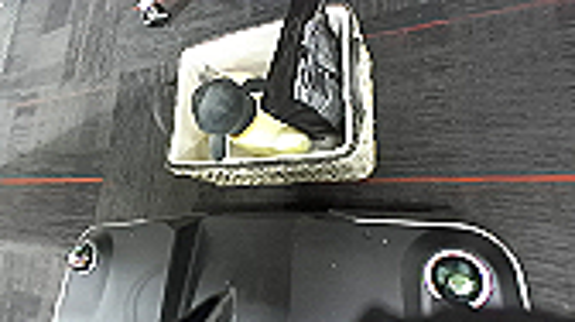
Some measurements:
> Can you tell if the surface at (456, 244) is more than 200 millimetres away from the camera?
Yep.
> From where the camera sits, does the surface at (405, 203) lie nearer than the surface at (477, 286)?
Nope.
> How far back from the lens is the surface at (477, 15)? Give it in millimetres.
Approximately 588 millimetres.
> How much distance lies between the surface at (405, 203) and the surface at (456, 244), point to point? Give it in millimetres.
Approximately 283 millimetres.
